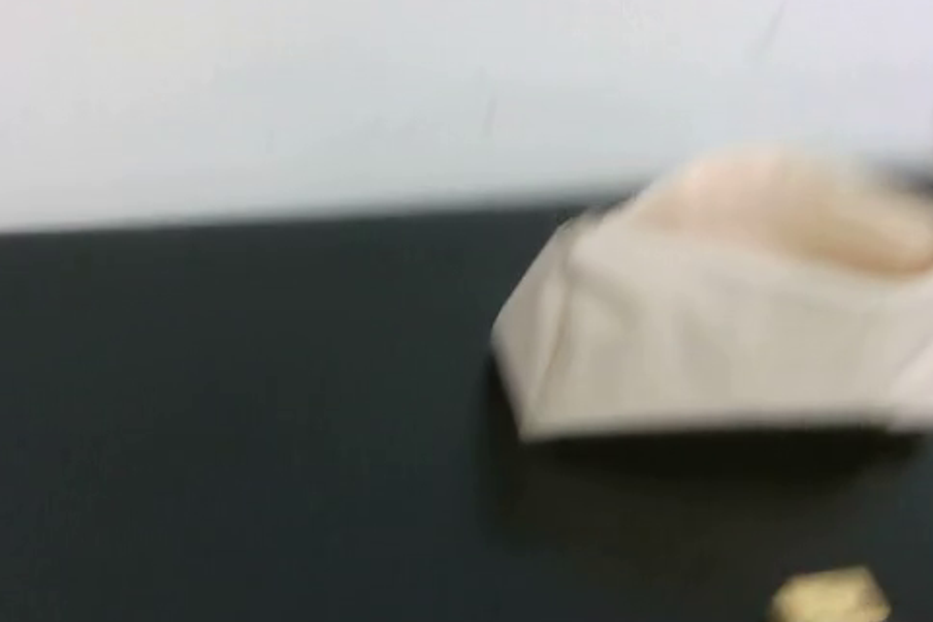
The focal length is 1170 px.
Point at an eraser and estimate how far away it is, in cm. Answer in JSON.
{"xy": [829, 603], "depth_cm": 44.9}
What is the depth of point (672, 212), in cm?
47.8
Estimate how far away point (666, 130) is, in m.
0.632
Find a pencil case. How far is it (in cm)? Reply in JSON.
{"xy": [751, 326], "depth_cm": 45.8}
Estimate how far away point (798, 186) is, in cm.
49.3
